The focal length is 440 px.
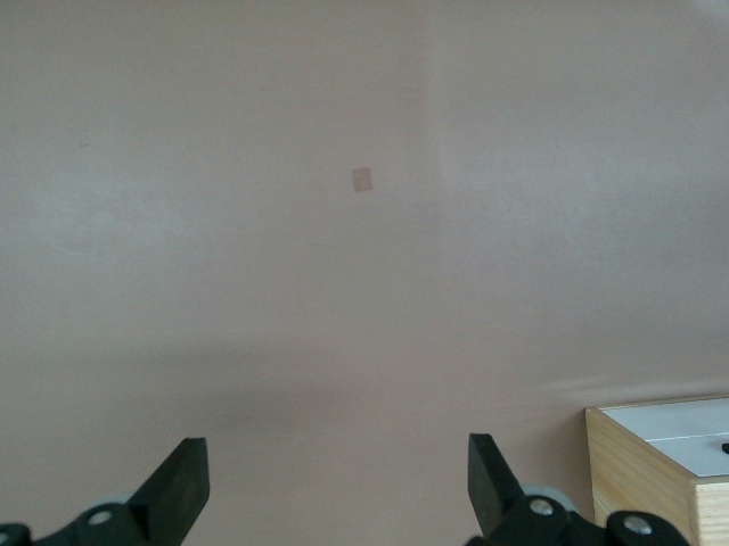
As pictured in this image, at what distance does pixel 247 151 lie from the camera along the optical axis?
57.4cm

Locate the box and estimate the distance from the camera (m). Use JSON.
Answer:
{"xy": [639, 468], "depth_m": 0.454}

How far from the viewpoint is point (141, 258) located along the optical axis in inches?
23.00

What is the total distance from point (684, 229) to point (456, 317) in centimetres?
31.3

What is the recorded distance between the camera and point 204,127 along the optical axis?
0.574m

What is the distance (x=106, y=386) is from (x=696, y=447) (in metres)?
0.699

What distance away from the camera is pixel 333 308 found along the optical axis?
58.0 centimetres

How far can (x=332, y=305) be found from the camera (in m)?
0.580

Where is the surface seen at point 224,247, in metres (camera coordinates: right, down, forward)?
(-0.188, -0.040, 0.580)

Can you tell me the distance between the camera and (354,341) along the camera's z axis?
581mm

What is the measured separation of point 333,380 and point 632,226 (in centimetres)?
43.6

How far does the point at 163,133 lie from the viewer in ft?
1.889

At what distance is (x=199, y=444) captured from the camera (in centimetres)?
14.6

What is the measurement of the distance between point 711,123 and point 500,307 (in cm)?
35.2

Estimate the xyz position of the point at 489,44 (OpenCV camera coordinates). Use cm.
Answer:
(15.4, -29.7, 55.8)

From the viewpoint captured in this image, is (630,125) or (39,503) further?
(39,503)
